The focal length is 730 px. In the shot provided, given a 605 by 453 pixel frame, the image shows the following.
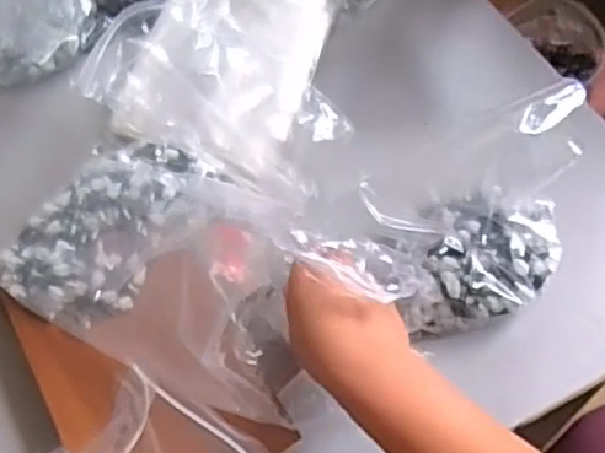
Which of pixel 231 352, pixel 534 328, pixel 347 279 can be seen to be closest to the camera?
pixel 347 279

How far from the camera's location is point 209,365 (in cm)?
49.6

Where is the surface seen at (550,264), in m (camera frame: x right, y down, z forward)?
(0.191, 0.028, 0.581)

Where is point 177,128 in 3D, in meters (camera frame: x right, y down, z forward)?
(-0.117, -0.092, 0.674)

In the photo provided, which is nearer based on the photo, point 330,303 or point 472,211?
point 330,303

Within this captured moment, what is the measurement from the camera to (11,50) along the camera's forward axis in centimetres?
70.3

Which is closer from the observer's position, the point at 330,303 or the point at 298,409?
the point at 330,303

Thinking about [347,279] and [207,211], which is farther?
[207,211]

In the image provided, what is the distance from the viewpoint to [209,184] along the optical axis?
629 mm

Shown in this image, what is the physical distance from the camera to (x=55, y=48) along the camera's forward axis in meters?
0.721

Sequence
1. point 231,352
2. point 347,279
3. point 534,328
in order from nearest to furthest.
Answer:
point 347,279, point 231,352, point 534,328

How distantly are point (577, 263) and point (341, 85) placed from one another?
0.870ft

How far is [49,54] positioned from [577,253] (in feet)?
1.742

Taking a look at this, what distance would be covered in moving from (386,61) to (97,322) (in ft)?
1.215

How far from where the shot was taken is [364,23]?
2.458ft

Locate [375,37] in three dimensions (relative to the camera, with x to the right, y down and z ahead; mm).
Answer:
(75, -194, 738)

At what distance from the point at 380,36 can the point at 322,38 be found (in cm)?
7.2

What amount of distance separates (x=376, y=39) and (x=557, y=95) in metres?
0.256

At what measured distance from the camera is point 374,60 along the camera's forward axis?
0.720 meters

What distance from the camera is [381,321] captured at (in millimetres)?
479

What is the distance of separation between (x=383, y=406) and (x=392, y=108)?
337mm

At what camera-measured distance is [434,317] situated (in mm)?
576

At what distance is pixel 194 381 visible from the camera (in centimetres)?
53.7
